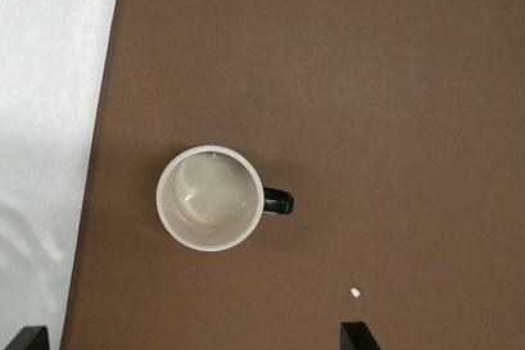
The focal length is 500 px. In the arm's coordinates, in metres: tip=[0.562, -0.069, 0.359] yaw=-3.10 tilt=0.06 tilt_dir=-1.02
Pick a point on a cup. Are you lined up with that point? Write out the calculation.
Cup: at (213, 196)
Spot straight below the gripper: (226, 187)
Offset right in the image ≈ -0.013 m
Offset up in the image ≈ -0.009 m
Image right, in the arm's axes = (cos(yaw), sin(yaw)) = (cos(-3.10), sin(-3.10)) = (-0.999, -0.042)
Image up, in the arm's axes = (-sin(yaw), cos(yaw)) = (0.042, -0.999)
Move = offset right × image right + offset up × image up = -0.013 × (-0.999, -0.042) + (-0.009) × (0.042, -0.999) = (0.013, 0.010) m
New position = tip + move = (0.562, -0.069) + (0.013, 0.010) = (0.575, -0.059) m
Distance to move = √(0.013² + 0.010²) = 0.016 m
Lined up (within 0.02 m)? 0.016 < 0.02, so yes
